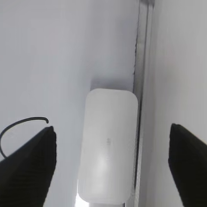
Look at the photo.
Query: Is the eraser @ (112, 128) at a distance of less than 3 inches from the tips of the gripper fingers?
Result: no
